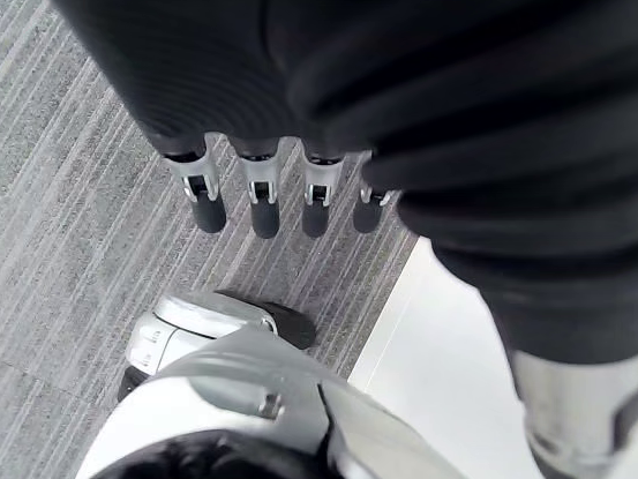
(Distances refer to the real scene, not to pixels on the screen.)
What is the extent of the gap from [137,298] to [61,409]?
0.199 metres

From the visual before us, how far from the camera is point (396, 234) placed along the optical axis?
609 millimetres

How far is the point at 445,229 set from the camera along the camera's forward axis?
0.242 feet

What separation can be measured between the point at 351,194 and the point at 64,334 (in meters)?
0.500

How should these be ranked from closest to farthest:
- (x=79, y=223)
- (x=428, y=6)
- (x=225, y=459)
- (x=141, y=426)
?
(x=428, y=6)
(x=225, y=459)
(x=141, y=426)
(x=79, y=223)

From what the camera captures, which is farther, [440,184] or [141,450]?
[141,450]

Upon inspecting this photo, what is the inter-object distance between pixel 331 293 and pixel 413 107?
1.787ft

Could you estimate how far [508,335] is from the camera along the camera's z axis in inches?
3.31

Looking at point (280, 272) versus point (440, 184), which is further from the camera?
point (280, 272)

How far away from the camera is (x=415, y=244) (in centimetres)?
61.0

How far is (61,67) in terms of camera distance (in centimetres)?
55.2

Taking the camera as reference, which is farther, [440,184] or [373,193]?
[373,193]

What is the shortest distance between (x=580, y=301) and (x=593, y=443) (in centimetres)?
6.3

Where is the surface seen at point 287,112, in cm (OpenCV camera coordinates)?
(-0.7, -2.9, 8.1)

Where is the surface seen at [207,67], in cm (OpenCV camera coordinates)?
(-2.2, -3.4, 7.0)

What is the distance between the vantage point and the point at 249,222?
0.579 m

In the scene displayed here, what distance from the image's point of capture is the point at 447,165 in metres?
0.065

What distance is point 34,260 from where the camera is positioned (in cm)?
54.2

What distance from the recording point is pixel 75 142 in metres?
0.551

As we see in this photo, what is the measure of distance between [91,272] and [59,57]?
1.106ft

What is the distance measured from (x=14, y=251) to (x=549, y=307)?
68.9 centimetres

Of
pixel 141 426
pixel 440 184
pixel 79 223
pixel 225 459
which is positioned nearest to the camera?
pixel 440 184

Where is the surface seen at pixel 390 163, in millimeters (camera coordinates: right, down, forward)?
(15, -16, 73)
